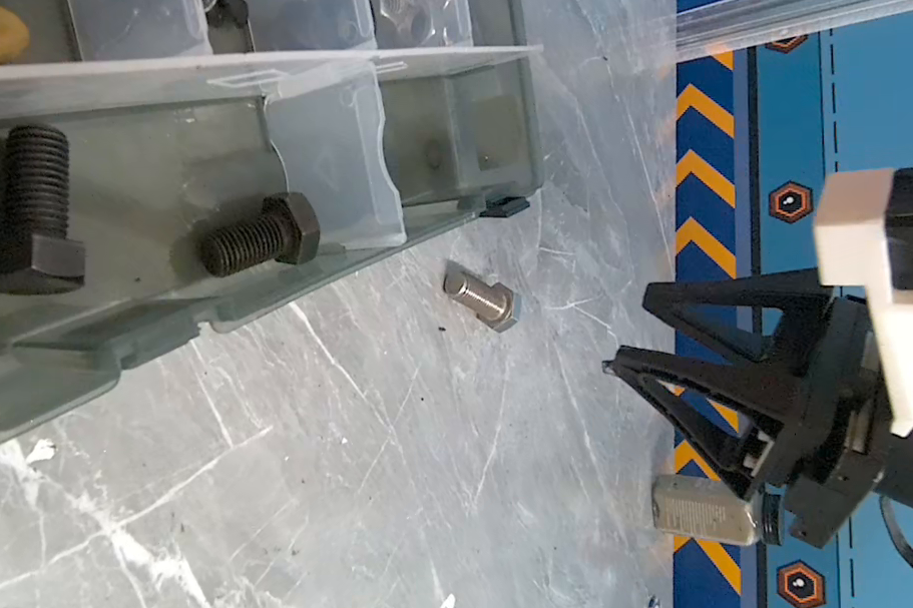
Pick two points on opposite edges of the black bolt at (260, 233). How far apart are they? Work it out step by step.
Actual size ≈ 4.2 cm
Edges: (199, 244), (318, 223)
Apparent size = √((318 − 199)² + (244 − 223)²) = 121 px
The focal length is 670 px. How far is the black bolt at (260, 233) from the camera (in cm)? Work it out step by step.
Depth = focal length × actual size / apparent size = 670 × 4.2 / 121 = 23.3 cm
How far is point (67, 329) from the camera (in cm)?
19.7
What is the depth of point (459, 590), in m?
0.371
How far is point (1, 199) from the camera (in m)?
0.178
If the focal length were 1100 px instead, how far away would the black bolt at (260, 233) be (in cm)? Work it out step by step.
Depth = focal length × actual size / apparent size = 1100 × 4.2 / 121 = 38.2 cm
